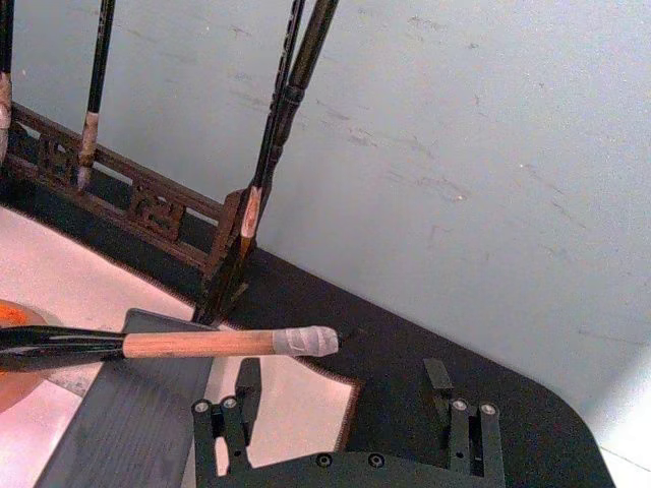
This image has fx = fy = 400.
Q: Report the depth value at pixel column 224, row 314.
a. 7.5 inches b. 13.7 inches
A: b
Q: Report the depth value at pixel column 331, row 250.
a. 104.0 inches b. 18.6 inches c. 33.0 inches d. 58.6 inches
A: b
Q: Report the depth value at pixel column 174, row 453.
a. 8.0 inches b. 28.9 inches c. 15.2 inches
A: a
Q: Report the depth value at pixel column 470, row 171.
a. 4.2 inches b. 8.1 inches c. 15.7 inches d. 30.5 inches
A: c
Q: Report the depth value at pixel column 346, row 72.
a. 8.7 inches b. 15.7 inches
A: b
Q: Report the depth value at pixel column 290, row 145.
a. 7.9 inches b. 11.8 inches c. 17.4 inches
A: c
